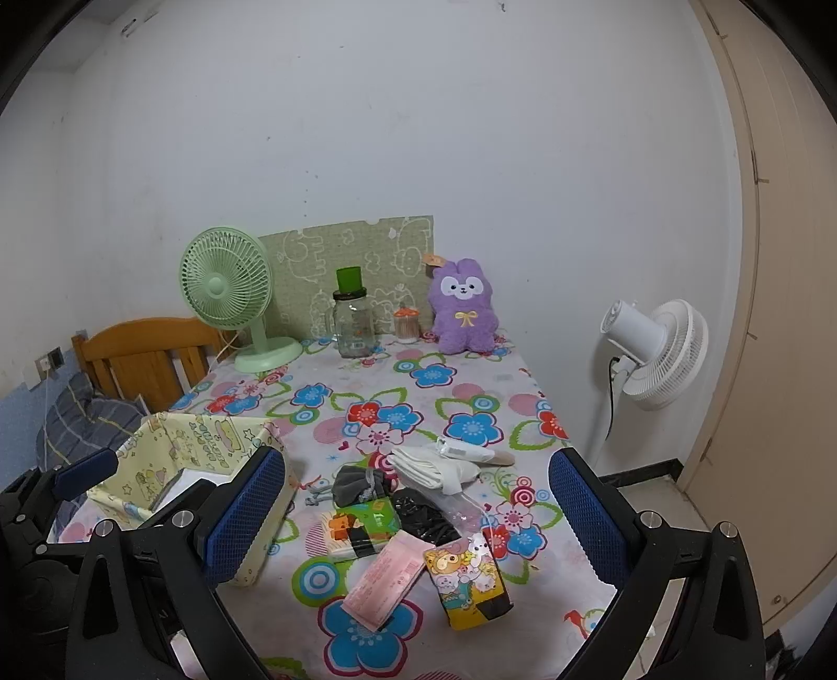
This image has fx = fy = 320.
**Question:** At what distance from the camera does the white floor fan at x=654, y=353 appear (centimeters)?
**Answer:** 59.8 centimeters

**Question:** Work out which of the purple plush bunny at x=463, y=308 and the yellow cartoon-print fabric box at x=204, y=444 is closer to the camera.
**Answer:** the yellow cartoon-print fabric box

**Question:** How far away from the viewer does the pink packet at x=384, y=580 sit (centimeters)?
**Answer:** 21.8 centimeters

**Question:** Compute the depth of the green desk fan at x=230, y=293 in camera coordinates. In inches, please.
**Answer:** 21.1 inches

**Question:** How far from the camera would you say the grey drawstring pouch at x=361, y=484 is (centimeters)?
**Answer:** 30.3 centimeters

